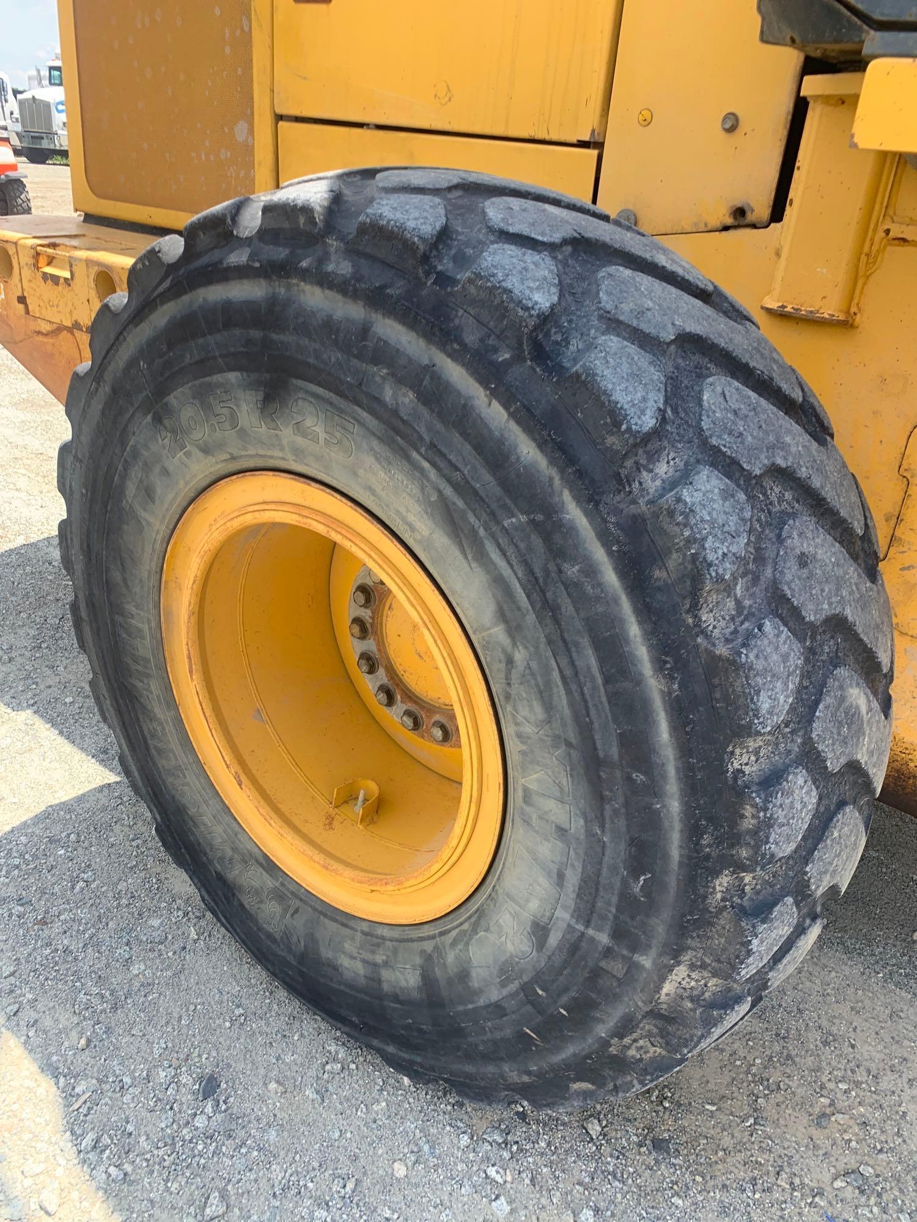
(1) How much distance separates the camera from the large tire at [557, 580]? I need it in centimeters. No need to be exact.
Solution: 182 cm.
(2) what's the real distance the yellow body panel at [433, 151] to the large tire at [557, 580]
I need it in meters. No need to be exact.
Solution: 1.11 m.
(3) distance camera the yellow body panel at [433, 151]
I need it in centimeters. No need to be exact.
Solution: 257 cm.
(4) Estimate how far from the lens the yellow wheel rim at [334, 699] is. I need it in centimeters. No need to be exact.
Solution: 256 cm.
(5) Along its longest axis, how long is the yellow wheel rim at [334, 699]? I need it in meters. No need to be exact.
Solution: 0.82 m.
